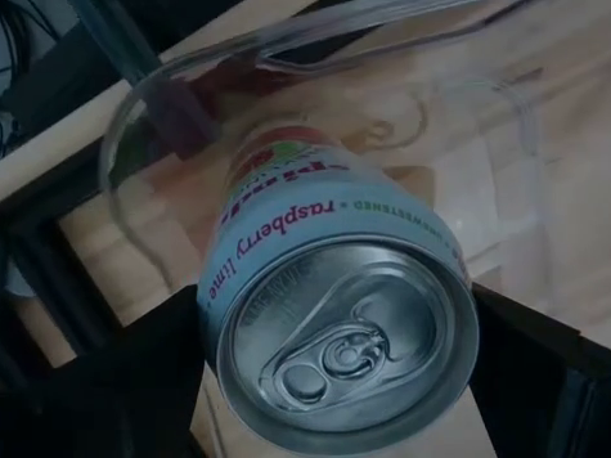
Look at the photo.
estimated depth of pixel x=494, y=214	210mm
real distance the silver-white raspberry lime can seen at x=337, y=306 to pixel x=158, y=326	35mm
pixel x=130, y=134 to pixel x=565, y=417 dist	190mm
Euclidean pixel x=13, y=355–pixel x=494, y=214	274mm
